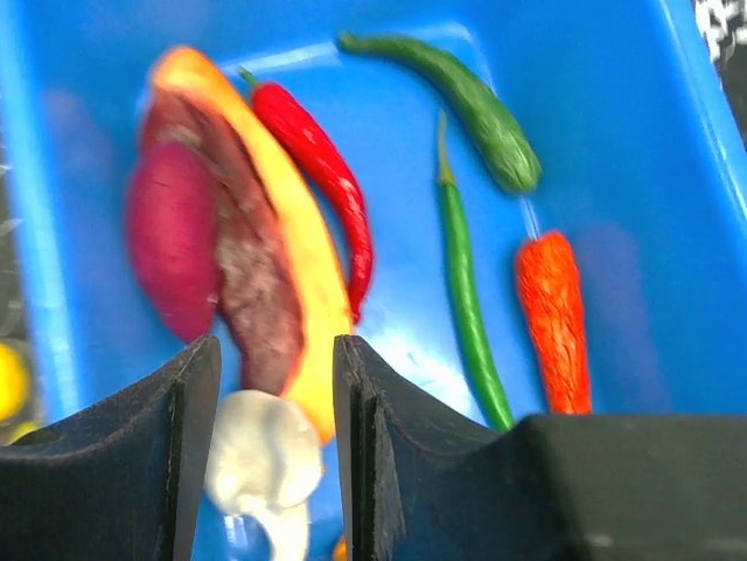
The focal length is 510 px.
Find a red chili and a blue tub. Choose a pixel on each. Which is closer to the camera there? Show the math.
Red chili: at (547, 277), depth ≈ 29.5 cm
Blue tub: at (595, 69), depth ≈ 26.5 cm
Comparison: 26.5 < 29.5
Answer: blue tub
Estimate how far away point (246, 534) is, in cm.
29.8
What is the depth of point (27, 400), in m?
0.303
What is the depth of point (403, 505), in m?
0.068
